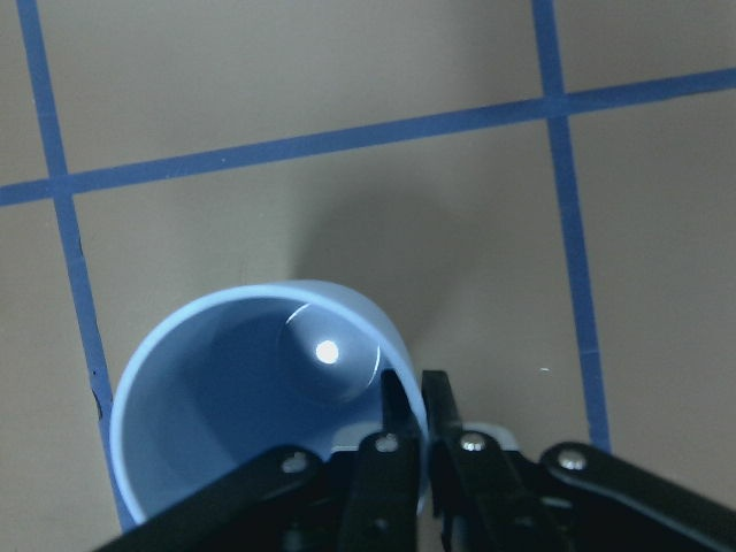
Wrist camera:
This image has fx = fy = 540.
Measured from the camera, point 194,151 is 10 in away.
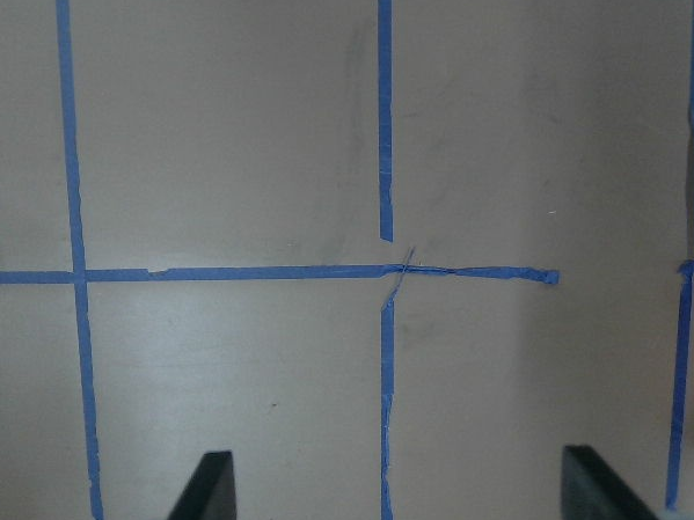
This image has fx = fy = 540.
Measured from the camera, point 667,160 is 16 in away.
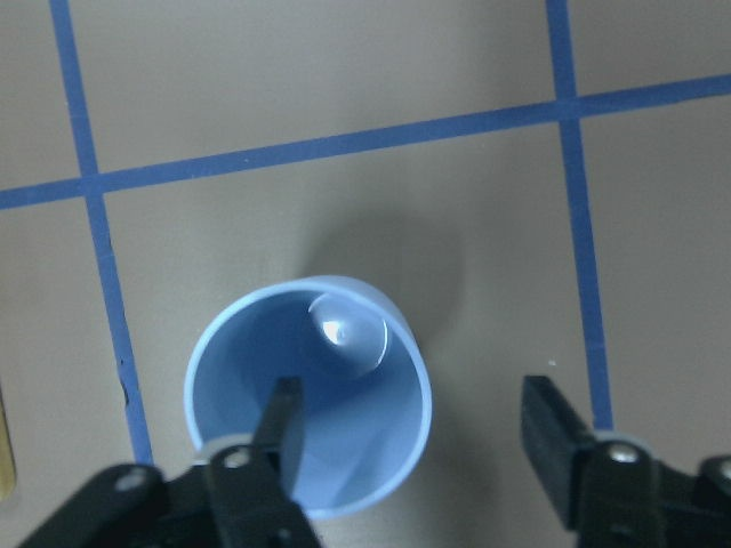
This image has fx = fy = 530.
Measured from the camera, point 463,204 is 10 in away.
